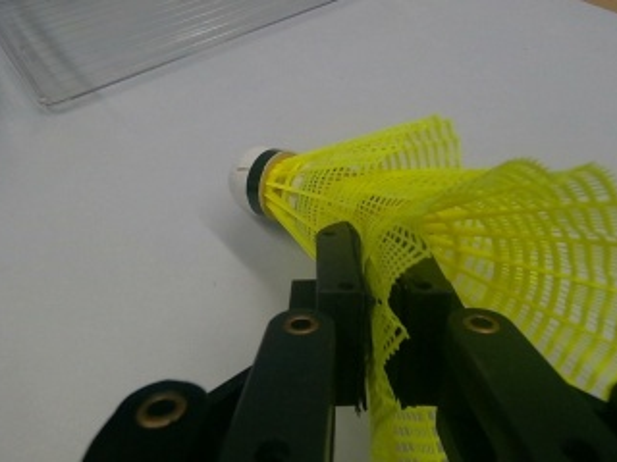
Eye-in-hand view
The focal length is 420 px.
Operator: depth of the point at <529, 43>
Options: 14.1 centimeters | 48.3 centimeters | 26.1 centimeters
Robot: 26.1 centimeters
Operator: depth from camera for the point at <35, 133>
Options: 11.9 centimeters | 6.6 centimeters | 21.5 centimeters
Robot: 21.5 centimeters
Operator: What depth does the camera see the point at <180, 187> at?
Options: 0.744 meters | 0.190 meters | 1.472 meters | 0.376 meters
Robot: 0.190 meters
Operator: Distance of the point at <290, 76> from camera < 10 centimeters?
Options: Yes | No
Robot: No
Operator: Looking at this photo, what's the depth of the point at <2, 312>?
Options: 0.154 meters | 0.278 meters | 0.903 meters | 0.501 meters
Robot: 0.154 meters
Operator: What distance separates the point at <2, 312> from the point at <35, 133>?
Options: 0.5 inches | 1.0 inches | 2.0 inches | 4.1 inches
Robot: 4.1 inches
